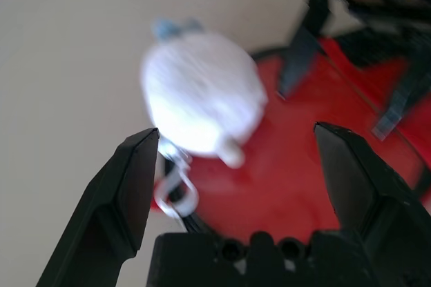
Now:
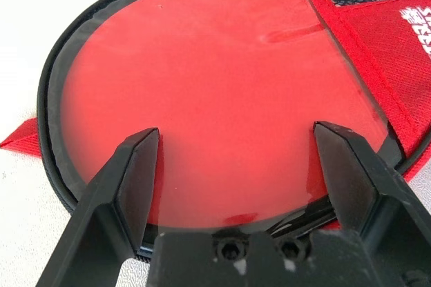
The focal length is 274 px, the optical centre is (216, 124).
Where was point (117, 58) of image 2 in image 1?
hidden
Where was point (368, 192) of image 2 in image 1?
on the gripper
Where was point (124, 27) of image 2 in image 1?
hidden
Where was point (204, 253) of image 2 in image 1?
on the gripper
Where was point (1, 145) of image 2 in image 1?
hidden
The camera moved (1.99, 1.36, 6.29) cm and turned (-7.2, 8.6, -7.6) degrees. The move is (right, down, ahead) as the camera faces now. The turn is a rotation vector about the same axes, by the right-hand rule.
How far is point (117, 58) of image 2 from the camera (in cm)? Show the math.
In image 1: hidden, so can't triangulate
Depth by eye ~ 16.1 cm
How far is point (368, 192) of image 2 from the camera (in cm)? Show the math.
In image 1: it moves with the camera, so can't triangulate
Depth by eye ~ 7.8 cm
